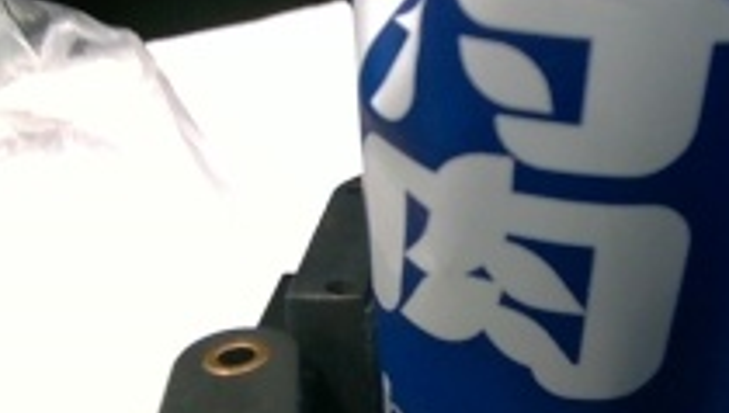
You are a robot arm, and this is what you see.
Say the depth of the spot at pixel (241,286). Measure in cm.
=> About 35.1 cm.
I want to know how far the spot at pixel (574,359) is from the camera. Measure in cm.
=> About 6.1 cm.
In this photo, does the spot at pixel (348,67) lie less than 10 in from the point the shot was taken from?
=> No.
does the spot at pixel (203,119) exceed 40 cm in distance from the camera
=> Yes.
